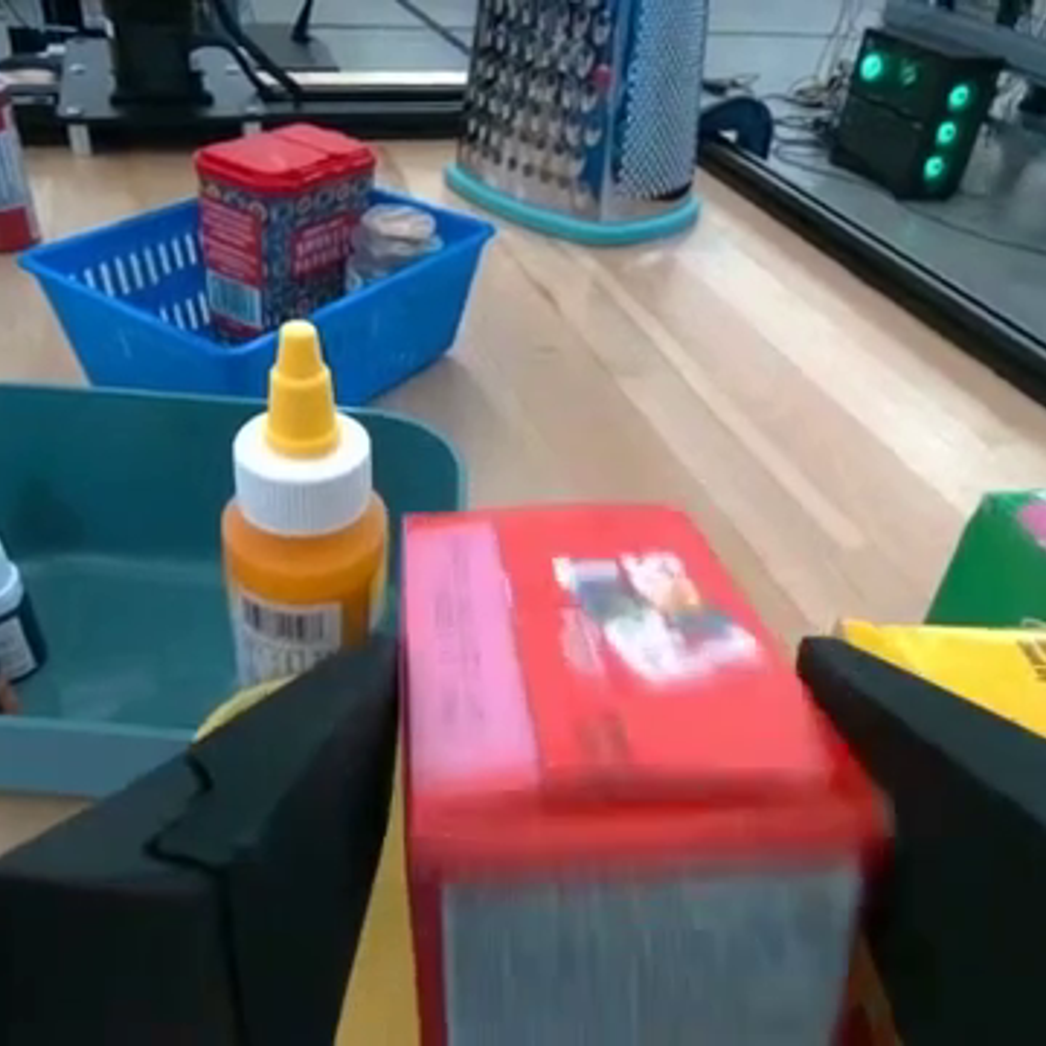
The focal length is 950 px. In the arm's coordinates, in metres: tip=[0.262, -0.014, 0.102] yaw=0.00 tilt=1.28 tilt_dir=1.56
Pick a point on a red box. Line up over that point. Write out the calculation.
Red box: at (649, 809)
Going straight down, the gripper lands at: (610, 681)
Error right in the picture ~ 0.000 m
Error up in the picture ~ -0.024 m
Picture right, in the arm's axes = (cos(yaw), sin(yaw)) = (cos(0.00), sin(0.00)) = (1.000, 0.000)
Picture up, in the arm's axes = (-sin(yaw), cos(yaw)) = (0.000, 1.000)
Move = error right * picture right + error up * picture up = 0.000 * (1.000, 0.000) + (-0.024) * (0.000, 1.000) = (0.000, -0.024) m
Goal = tip + move = (0.262, -0.014) + (0.000, -0.024) = (0.262, -0.038) m
Distance to move = sqrt(0.000**2 + (-0.024)**2) = 0.024 m
Lined up already (within 0.02 m)? 0.024 >= 0.02, so no
